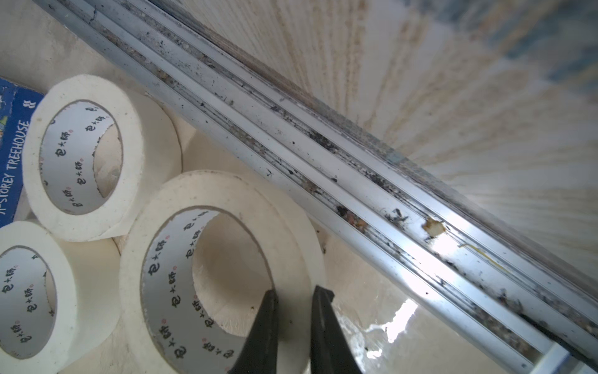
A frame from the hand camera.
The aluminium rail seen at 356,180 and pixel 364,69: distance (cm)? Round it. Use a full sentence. The actual distance between the aluminium rail seen at 356,180 and pixel 364,69 is close to 12 cm.
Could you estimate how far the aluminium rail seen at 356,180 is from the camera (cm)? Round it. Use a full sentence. The aluminium rail seen at 356,180 sits 20 cm from the camera.
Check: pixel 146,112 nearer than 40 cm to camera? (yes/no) yes
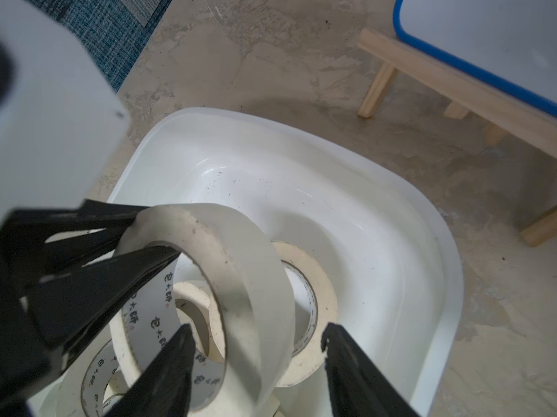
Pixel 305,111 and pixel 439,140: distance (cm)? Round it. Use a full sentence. The actual distance between pixel 305,111 and pixel 439,140 is close to 15 cm.
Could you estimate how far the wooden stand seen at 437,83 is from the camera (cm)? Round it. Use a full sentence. The wooden stand seen at 437,83 sits 19 cm from the camera.
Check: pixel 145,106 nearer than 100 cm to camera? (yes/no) yes
